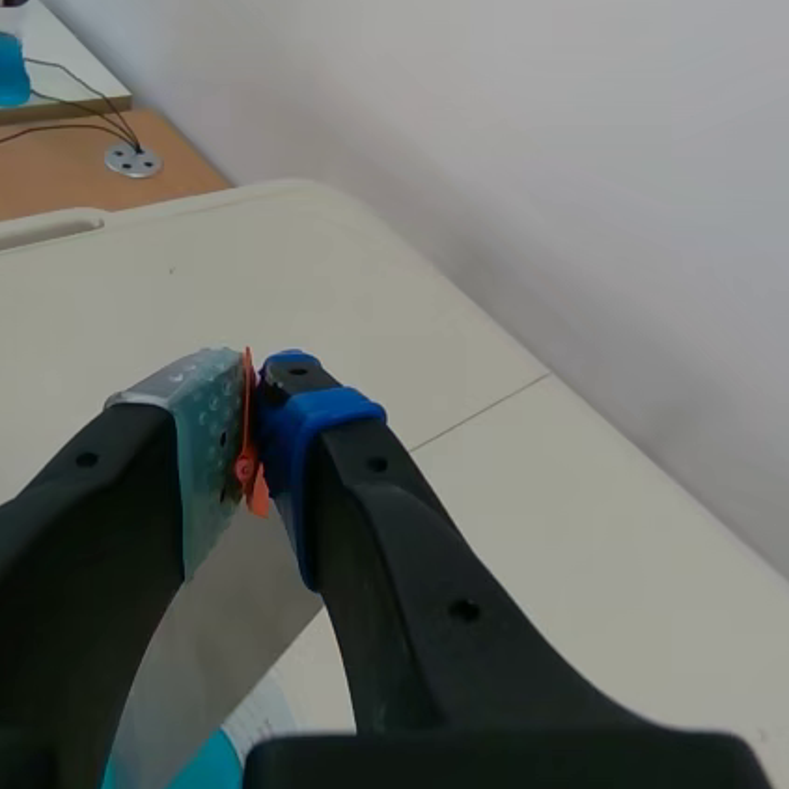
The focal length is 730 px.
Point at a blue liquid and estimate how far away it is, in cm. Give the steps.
Location: (0, 81)
Edge pixels: (3, 34), (3, 107)
Apparent size = 107 - 34 = 73 px
True size ≈ 8.9 cm
Depth = focal length × true size / apparent size = 730 × 8.9 / 73 = 89.0 cm
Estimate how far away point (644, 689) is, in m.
0.368
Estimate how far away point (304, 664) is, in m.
0.333
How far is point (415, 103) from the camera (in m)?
0.719
